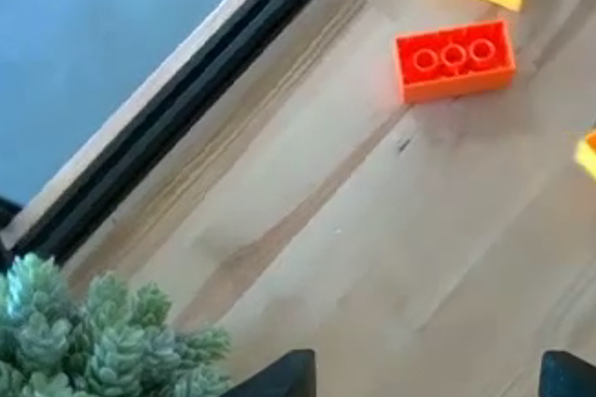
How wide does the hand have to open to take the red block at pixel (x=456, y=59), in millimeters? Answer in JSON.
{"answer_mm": 38}

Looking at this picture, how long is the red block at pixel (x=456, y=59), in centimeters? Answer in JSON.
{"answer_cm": 6.6}

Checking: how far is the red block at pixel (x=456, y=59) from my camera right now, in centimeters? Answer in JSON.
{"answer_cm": 34.0}

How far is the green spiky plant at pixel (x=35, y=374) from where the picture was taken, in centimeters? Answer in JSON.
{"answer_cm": 21.4}

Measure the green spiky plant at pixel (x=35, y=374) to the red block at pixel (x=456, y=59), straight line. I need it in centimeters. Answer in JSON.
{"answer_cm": 26.4}

